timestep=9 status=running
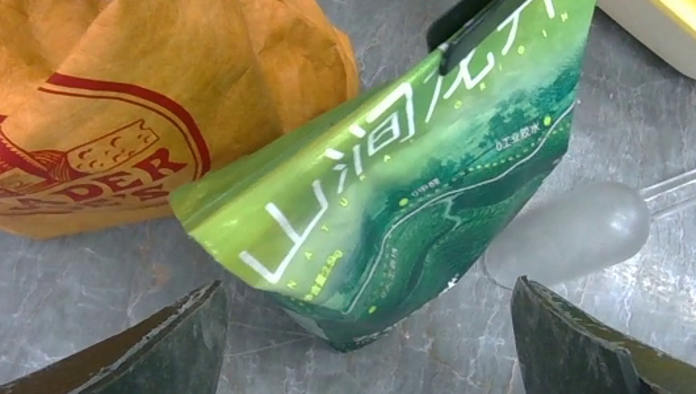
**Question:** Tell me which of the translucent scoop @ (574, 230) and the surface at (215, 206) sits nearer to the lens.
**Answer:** the surface at (215, 206)

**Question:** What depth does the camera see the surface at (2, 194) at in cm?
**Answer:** 26.3 cm

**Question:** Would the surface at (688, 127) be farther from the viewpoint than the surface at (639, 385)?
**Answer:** yes

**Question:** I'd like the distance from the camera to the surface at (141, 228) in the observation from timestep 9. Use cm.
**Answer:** 42.2 cm

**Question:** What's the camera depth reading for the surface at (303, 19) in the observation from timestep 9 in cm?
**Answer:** 37.3 cm

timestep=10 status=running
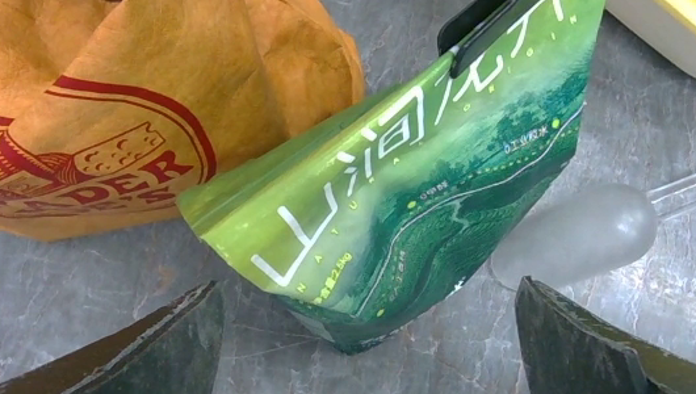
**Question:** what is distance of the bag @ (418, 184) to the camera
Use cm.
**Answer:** 26.7 cm

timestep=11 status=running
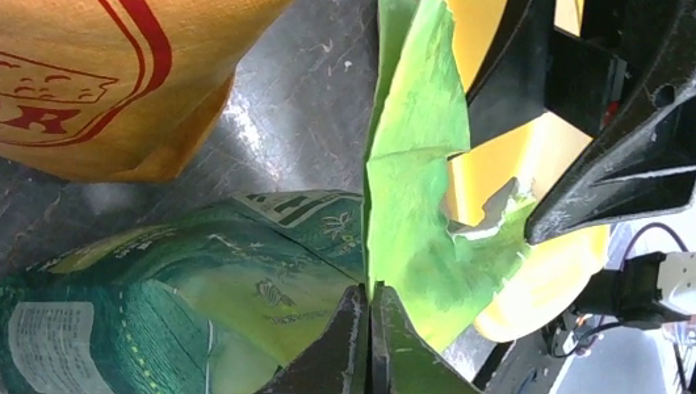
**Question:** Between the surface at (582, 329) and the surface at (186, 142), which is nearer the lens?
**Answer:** the surface at (186, 142)

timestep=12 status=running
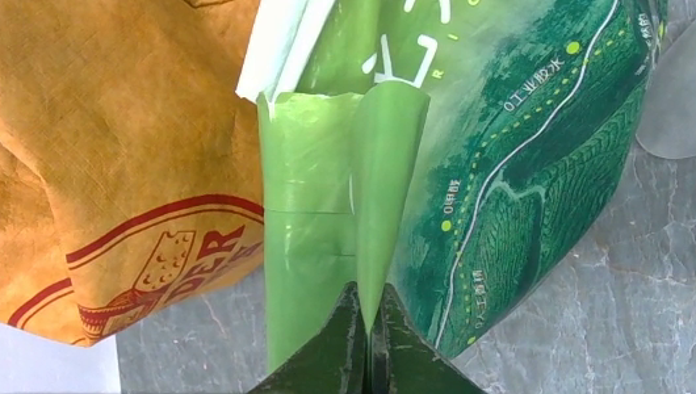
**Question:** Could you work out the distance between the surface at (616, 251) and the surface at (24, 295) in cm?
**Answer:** 32.5 cm

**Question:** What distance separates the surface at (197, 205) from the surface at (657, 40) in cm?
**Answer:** 21.4 cm

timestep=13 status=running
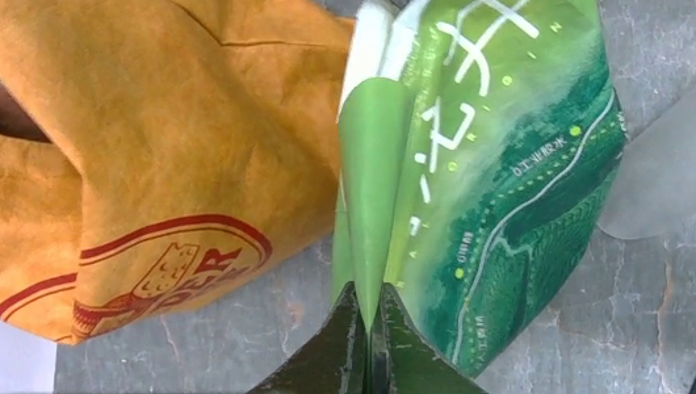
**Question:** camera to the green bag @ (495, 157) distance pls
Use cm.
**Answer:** 21.4 cm

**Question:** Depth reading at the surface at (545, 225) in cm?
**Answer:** 25.9 cm

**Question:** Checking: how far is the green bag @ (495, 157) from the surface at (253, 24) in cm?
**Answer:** 21.8 cm

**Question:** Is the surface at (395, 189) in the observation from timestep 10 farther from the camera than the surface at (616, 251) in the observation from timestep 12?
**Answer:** no

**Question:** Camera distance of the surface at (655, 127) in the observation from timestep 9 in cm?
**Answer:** 42.1 cm

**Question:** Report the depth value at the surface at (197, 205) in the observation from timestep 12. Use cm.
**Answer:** 27.6 cm

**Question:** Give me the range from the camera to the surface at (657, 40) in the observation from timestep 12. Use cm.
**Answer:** 22.4 cm

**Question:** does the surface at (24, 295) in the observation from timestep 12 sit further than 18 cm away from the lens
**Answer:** yes

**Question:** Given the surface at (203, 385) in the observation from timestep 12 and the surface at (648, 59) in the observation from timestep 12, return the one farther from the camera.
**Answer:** the surface at (203, 385) in the observation from timestep 12

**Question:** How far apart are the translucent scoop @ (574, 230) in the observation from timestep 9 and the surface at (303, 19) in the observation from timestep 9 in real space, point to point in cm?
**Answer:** 23.2 cm

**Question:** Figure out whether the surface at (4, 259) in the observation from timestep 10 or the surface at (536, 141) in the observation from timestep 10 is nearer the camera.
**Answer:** the surface at (536, 141) in the observation from timestep 10

